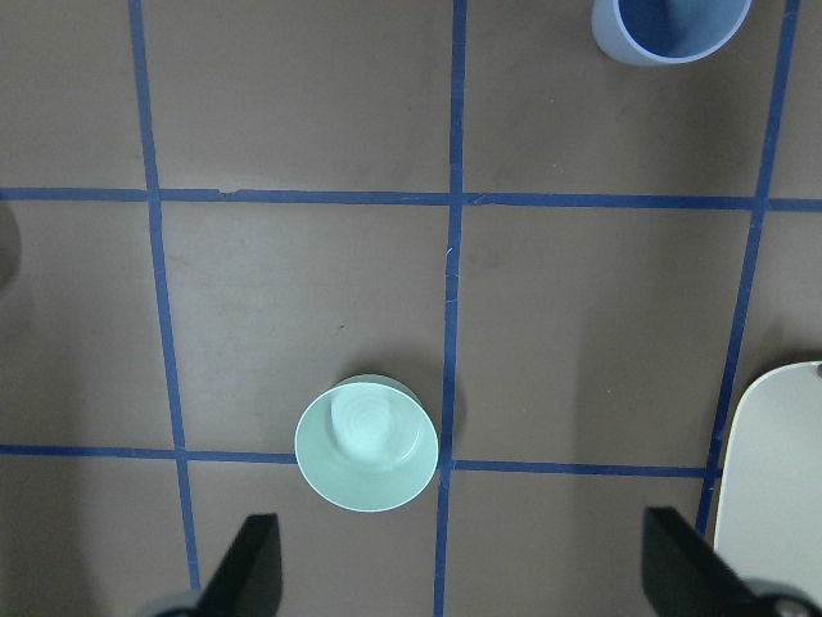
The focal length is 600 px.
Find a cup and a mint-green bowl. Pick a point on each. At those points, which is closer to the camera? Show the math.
Cup: at (644, 32), depth ≈ 42.5 cm
Mint-green bowl: at (366, 449), depth ≈ 53.7 cm
Compare the depths: 42.5 < 53.7
Closer to the camera: cup
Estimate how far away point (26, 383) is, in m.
0.538
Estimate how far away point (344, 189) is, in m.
0.472
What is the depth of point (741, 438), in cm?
50.6
